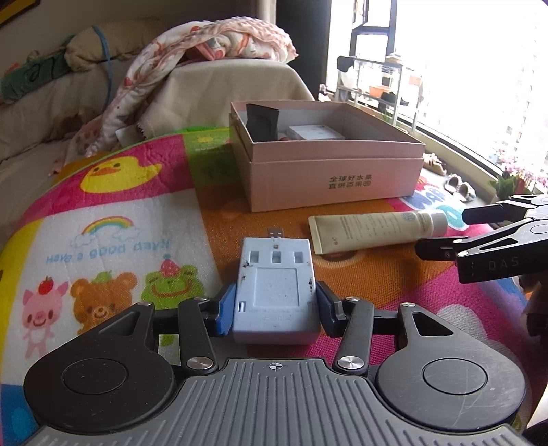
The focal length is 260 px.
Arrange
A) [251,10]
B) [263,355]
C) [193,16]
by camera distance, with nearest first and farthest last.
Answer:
1. [263,355]
2. [251,10]
3. [193,16]

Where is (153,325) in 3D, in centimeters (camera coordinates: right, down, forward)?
(-4.4, 3.6, 8.0)

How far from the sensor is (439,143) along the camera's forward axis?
1.759 m

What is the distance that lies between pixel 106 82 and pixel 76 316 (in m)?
1.042

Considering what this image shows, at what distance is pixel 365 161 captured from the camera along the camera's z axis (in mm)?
232

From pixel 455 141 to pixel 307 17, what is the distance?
68.95 inches

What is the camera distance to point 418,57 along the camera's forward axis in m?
1.789

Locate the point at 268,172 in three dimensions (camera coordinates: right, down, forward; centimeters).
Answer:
(-0.5, -4.6, 21.7)

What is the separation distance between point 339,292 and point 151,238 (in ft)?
0.522

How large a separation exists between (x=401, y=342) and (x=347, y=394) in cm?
3.4

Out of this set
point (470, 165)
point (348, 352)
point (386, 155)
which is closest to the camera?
point (348, 352)

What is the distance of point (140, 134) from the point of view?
421 mm

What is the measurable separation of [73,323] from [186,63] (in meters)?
0.501

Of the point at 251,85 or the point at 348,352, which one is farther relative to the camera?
the point at 251,85

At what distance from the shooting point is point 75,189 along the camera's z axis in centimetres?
26.1

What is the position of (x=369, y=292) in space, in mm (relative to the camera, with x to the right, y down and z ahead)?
(68, 47, 170)

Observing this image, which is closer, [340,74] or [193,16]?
[193,16]

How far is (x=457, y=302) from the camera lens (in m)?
0.156

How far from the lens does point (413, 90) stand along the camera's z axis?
1.795m

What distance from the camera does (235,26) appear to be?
39.6 cm

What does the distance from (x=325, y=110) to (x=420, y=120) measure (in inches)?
87.86

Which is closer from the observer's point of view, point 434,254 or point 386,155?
point 434,254

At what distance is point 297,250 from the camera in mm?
164
